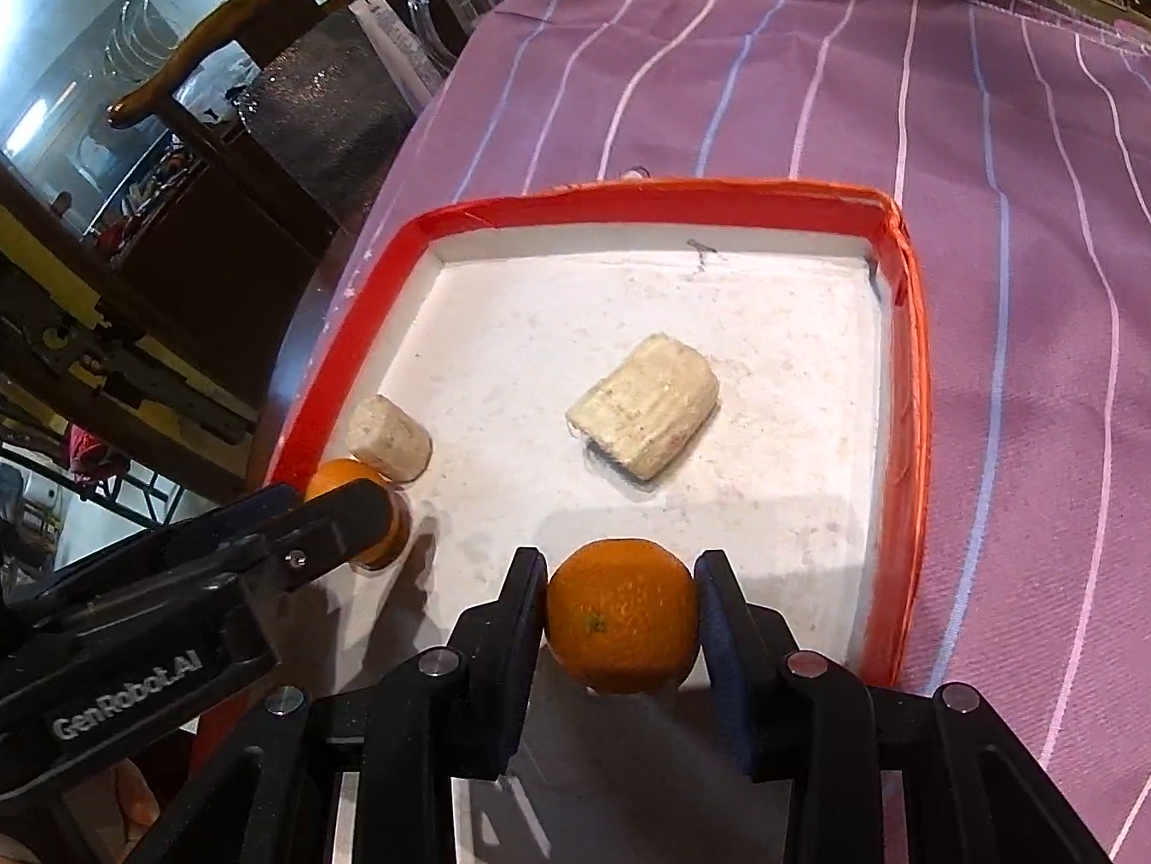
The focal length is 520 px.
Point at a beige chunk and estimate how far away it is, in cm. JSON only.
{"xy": [643, 413], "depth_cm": 13.1}
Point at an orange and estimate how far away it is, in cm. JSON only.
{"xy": [619, 603], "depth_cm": 9.9}
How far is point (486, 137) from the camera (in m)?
0.250
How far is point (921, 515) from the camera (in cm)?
9.4
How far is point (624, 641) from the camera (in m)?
0.096
